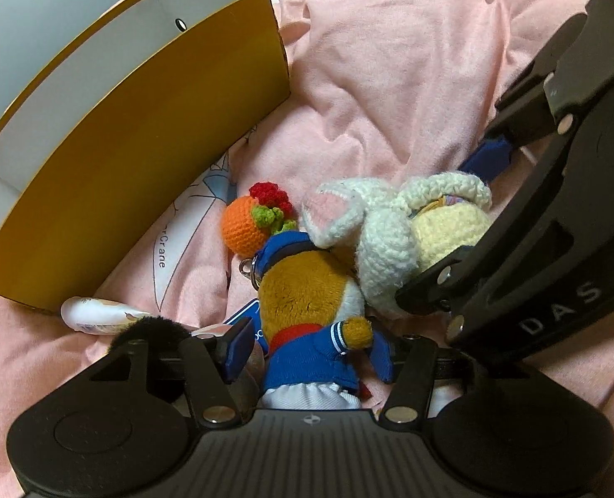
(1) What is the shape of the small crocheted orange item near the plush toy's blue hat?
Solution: It is round, like a small ball.
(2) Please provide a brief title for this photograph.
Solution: Robot Gripper Above Plush Toys
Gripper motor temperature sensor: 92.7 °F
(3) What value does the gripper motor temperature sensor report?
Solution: The gripper motor temperature sensor reports 92.7 °F.
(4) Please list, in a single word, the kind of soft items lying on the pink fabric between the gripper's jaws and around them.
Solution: Toys
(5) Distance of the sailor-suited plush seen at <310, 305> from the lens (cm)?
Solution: 13.6 cm
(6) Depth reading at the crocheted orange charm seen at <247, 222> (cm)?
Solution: 20.0 cm
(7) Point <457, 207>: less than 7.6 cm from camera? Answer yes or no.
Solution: No
